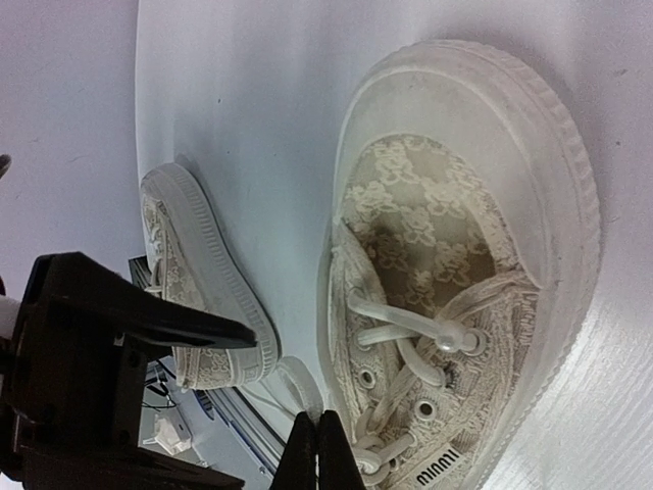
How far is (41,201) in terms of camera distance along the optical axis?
1.551 ft

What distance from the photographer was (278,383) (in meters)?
0.316

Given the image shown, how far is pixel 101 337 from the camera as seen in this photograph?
0.431 ft

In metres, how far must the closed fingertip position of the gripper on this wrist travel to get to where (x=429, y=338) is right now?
0.042

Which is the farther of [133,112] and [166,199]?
[133,112]

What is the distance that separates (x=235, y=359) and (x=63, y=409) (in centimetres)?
17.6

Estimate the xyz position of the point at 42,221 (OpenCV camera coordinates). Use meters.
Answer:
(-0.486, -0.043, 0.485)

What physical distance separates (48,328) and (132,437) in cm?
7.0

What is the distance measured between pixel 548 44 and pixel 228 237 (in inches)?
11.45

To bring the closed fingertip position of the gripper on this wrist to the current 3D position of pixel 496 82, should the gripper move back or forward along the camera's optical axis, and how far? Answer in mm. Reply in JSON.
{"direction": "back", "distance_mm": 18}

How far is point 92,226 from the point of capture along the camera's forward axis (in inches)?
21.90

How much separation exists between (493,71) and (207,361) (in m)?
0.271

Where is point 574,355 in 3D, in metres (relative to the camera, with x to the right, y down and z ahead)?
(0.104, 0.045, 0.112)

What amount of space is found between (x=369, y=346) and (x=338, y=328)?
0.67 inches

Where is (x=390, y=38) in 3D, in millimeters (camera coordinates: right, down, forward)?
(34, -98, 144)

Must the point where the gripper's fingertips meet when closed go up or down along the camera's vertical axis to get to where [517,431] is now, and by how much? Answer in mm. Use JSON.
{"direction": "down", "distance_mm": 40}

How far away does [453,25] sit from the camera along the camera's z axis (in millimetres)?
119

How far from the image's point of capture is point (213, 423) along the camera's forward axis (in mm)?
541

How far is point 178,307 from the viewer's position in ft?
0.386

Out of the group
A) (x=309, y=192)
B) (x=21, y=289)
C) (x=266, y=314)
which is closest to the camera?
(x=309, y=192)

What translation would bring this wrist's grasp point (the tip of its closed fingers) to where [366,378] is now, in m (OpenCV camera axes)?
(0.016, 0.000, 0.035)

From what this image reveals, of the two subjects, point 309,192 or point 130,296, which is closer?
point 130,296

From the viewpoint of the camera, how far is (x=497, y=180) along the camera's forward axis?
0.080 m

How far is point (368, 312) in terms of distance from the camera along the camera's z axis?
0.388 ft

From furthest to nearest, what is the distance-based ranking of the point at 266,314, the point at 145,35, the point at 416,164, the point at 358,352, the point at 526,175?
the point at 145,35, the point at 266,314, the point at 358,352, the point at 416,164, the point at 526,175

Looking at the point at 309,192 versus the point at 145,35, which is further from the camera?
the point at 145,35

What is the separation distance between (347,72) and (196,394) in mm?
567
